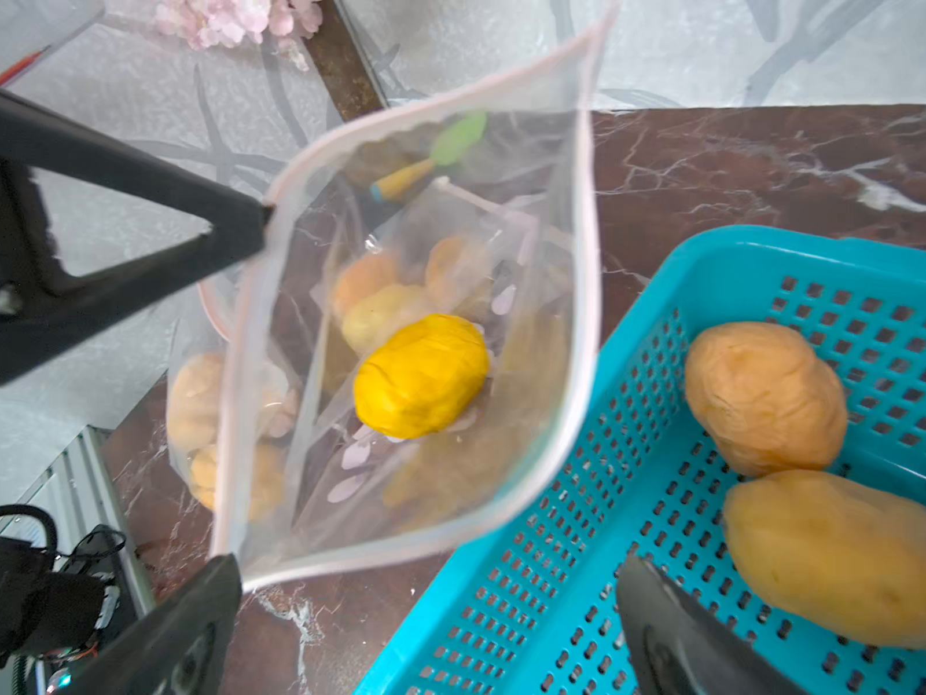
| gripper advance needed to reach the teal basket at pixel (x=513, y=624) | 2.8in |
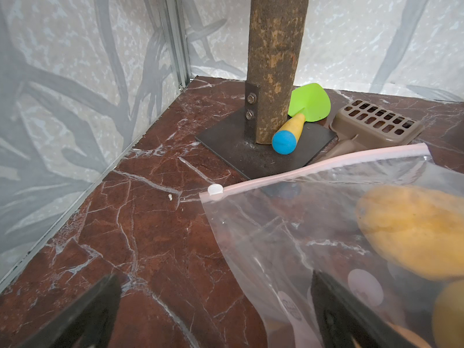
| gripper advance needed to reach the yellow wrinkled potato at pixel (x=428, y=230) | 1.4in |
